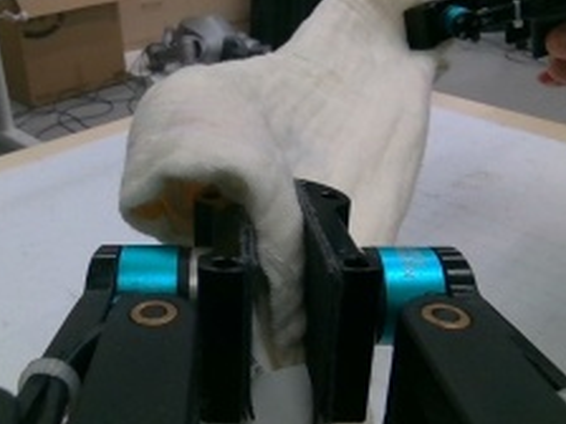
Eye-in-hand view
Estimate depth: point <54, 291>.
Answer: About 33.4 cm
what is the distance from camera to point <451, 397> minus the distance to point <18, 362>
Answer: About -22.3 cm
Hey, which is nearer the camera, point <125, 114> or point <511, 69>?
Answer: Point <125, 114>
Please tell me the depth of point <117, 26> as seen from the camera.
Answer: About 251.9 cm
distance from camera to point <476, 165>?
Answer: About 52.2 cm
